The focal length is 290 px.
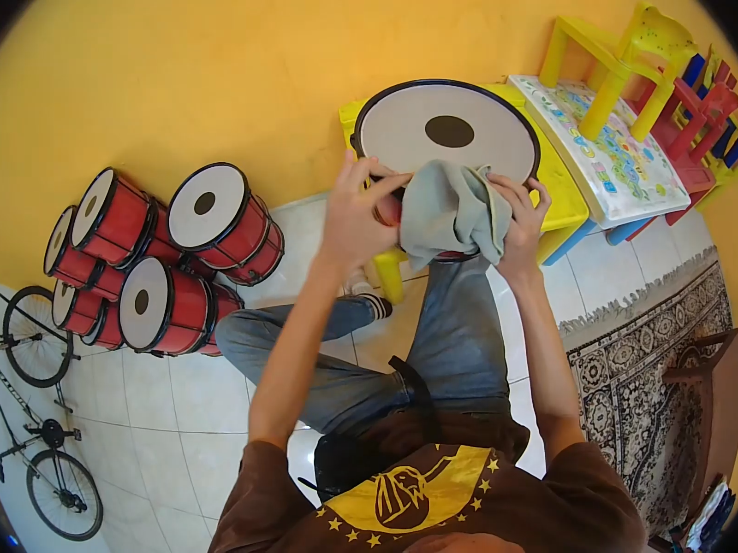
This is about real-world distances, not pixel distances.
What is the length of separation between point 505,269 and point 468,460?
0.23 metres

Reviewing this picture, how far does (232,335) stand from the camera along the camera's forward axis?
0.54 meters

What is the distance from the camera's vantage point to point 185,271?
2.345ft

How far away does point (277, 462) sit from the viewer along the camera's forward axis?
0.27 metres

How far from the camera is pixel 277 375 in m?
0.32

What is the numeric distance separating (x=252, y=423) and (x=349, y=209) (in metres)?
0.29

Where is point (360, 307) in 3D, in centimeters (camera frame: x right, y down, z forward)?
(-2.3, 8.2, 75.6)

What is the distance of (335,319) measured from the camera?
72.0 cm

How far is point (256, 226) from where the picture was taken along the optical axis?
0.77m

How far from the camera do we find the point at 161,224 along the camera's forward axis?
63.2 centimetres

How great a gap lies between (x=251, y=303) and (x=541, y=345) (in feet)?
2.89

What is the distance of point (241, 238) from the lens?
28.88 inches

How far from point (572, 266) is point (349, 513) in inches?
38.40

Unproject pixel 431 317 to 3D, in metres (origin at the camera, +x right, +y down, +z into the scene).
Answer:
(0.131, 0.086, 0.584)

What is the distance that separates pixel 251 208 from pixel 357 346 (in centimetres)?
51.9

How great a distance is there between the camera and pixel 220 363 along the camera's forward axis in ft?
2.84

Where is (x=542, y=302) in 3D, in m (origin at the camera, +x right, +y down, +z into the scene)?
(0.228, 0.032, 0.322)
